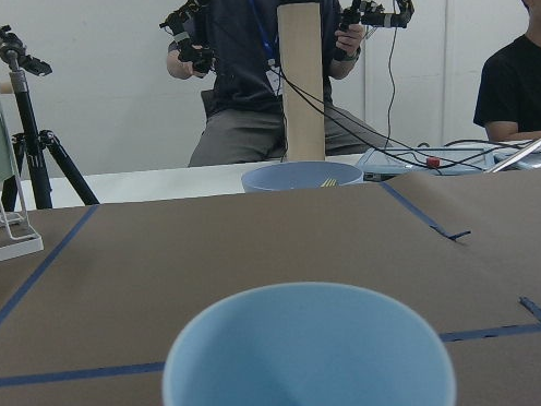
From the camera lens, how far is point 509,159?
3.507ft

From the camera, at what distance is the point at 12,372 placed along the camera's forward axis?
329 mm

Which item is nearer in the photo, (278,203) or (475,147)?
(278,203)

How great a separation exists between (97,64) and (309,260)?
2.229m

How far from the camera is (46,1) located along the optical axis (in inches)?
90.65

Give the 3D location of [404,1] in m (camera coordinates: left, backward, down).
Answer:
(-0.350, -1.333, -0.527)

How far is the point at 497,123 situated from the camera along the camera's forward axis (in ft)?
5.463

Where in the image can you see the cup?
[310, 380]

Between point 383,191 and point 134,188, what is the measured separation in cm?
69.1

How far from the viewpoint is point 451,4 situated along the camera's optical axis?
8.309 feet

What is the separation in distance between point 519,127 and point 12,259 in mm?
1614

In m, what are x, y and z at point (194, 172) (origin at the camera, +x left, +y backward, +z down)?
(0.193, -1.296, -0.076)

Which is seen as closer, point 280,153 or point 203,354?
point 203,354

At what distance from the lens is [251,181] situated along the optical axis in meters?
0.829

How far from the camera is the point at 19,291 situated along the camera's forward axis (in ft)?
1.459

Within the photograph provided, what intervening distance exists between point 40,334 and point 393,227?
1.155 ft

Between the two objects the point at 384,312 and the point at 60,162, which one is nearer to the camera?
the point at 384,312

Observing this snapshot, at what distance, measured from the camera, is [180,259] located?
19.51 inches
